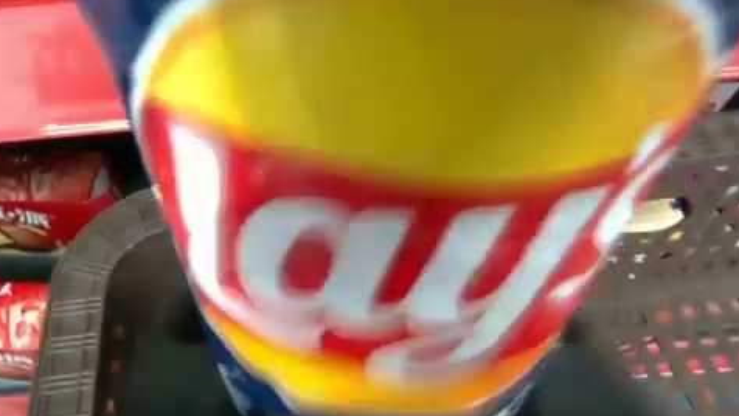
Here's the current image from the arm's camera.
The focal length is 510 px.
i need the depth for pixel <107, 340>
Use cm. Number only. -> 14.6
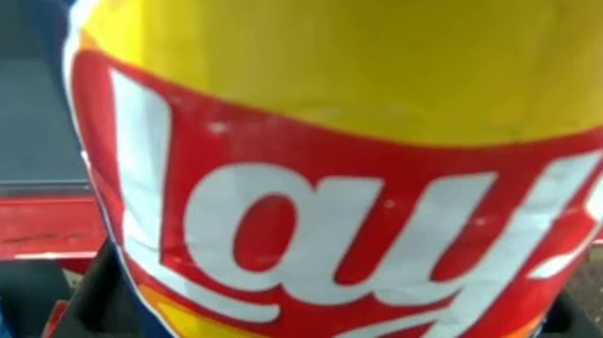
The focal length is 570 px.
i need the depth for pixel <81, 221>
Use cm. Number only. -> 34.1
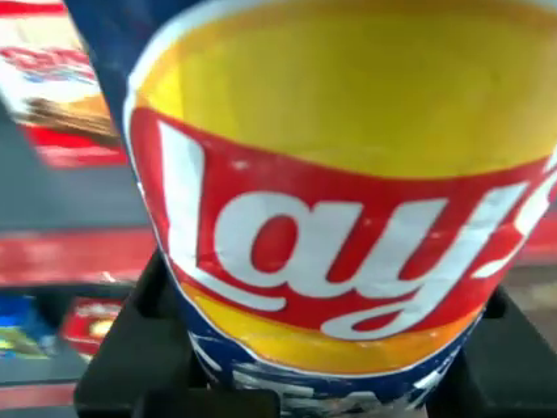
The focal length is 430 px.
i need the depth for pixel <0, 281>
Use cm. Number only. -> 35.4
